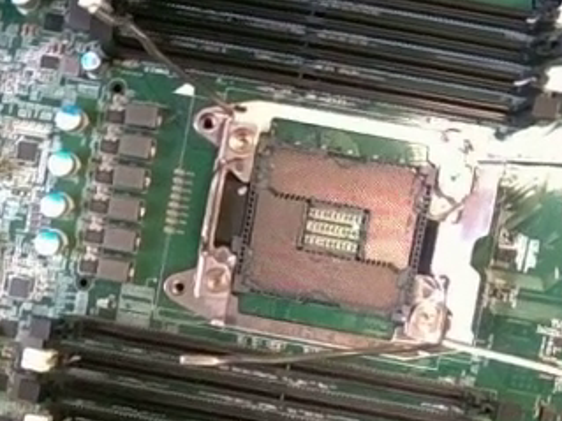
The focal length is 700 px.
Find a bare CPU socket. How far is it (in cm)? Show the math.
Pixel: (332, 240)
Edge pixels: (208, 203), (472, 247)
Size in pixels = √((472 − 208)² + (247 − 203)²) = 268 px
Physical size ≈ 8.6 cm
Distance from the camera = focal length × physical size ÷ size in pixels = 700 × 8.6 ÷ 268 = 22.5 cm
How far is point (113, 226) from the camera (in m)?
0.232
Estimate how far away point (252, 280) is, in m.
0.230
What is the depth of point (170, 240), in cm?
23.4
